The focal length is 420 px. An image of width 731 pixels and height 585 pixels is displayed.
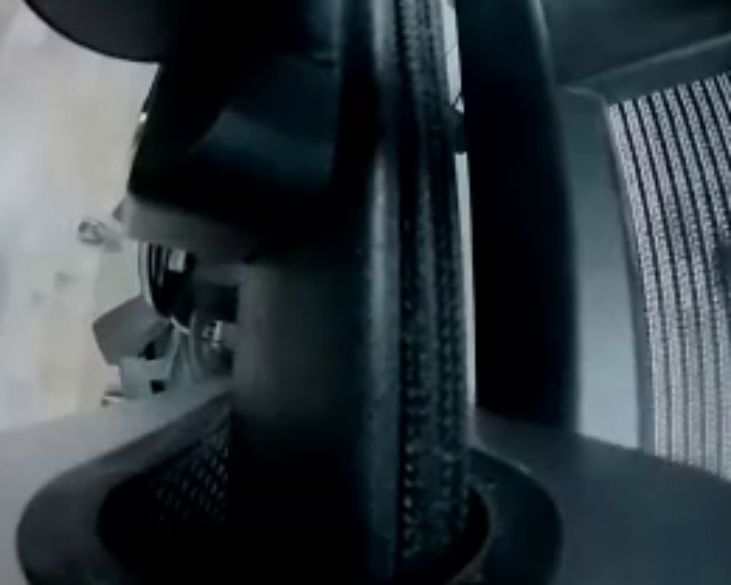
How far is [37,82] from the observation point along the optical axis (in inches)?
30.79

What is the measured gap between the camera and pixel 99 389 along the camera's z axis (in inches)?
35.97

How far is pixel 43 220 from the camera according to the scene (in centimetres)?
82.4

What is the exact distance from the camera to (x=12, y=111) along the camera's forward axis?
75.2cm

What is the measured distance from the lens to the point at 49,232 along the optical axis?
0.832 meters

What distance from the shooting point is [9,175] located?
0.765 metres

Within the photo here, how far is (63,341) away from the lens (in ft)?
2.821
